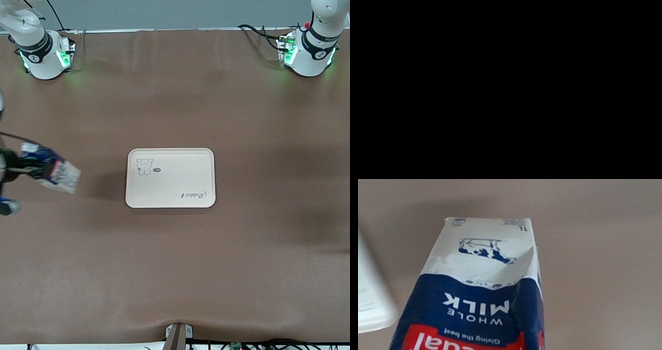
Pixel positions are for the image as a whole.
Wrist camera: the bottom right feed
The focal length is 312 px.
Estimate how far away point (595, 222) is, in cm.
43.0
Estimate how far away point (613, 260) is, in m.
0.460
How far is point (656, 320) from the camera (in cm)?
51.7
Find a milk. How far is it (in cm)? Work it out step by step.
Location: (473, 338)
Opposite edges: (392, 338), (544, 338)
Span in the image = 544 − 392 = 152 px
True span ≈ 6.8 cm
Depth = focal length × true span ÷ span in the image = 312 × 6.8 ÷ 152 = 14.0 cm
